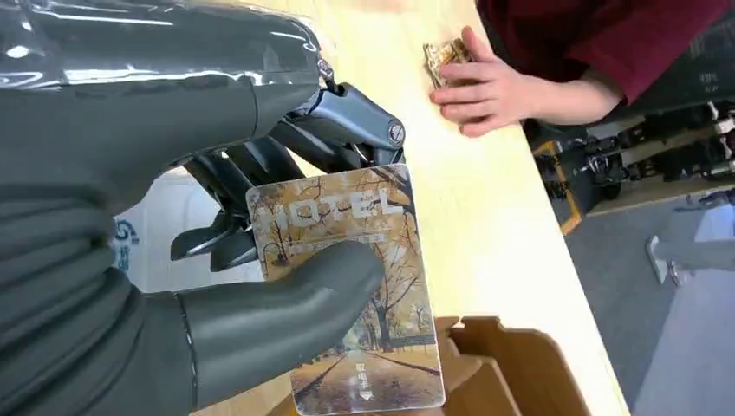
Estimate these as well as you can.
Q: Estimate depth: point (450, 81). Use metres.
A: Point (450, 81) sits about 0.433 m away.
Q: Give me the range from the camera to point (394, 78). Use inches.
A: Estimated at 15.6 in.
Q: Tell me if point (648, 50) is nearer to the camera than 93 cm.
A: yes
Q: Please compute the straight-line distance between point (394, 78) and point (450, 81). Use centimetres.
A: My estimate is 7.7 cm.
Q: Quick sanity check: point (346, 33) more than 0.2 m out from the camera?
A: yes
